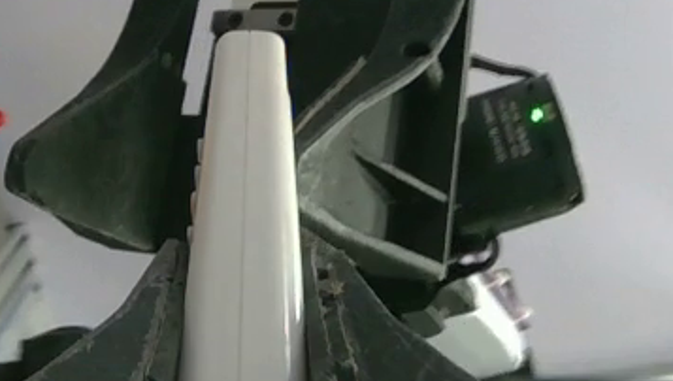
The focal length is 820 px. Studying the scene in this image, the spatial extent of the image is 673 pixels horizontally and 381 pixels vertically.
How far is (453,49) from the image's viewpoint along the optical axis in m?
0.258

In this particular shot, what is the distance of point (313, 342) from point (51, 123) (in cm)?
13.7

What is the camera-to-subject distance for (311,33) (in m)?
0.276

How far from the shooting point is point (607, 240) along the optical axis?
0.967m

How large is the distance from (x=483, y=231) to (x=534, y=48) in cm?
59.2

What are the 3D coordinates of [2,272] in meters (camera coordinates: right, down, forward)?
(-0.331, 0.081, 0.786)

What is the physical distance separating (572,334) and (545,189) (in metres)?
0.717

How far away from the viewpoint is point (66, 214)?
21.9cm

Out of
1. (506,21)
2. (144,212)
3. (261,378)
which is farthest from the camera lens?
(506,21)

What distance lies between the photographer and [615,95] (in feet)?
3.014

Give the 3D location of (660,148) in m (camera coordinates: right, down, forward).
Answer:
(0.362, -0.049, 0.943)

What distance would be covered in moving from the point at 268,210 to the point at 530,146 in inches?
8.74

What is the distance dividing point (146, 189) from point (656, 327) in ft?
2.902

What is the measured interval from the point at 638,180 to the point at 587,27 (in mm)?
188

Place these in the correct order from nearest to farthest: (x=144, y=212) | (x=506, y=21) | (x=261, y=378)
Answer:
(x=261, y=378) → (x=144, y=212) → (x=506, y=21)

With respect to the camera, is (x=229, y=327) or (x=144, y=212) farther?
(x=144, y=212)

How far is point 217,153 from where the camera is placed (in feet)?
0.447

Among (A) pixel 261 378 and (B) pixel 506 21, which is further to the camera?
(B) pixel 506 21

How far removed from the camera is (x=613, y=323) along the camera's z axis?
0.999 m

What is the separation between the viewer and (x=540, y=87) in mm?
332

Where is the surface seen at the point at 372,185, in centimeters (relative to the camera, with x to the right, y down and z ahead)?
(0.9, -0.1, 22.6)

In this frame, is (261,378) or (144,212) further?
(144,212)

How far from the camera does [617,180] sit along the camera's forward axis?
947mm
